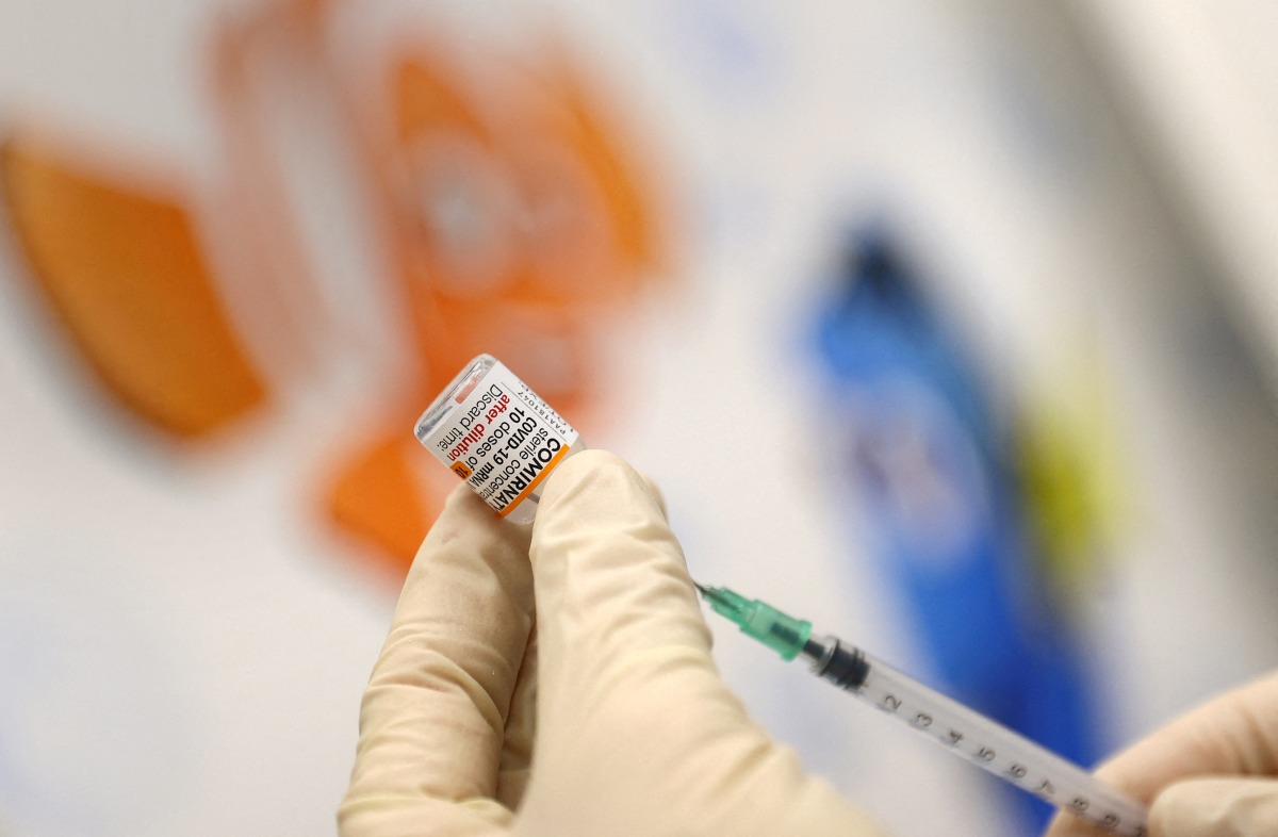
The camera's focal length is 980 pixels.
In this image, is the vaccine vial at pixel column 497, row 436 narrower than 4 cm?
=> Yes
How far is the vaccine vial at pixel column 497, row 436 from where the picture was taken?
=> From where the picture was taken, the vaccine vial at pixel column 497, row 436 is about 16.0 cm away.
